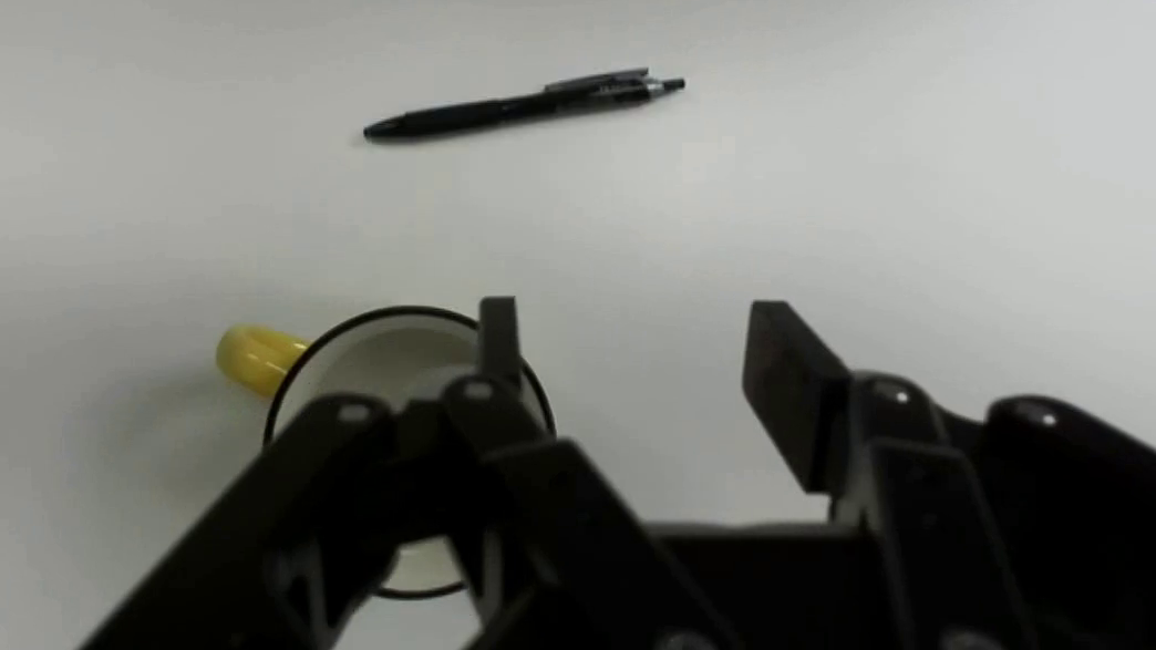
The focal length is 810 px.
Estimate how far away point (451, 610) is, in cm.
35.1
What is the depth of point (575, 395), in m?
0.352
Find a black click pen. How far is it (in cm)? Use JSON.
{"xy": [509, 113], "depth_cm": 35.0}
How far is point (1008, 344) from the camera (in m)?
0.360
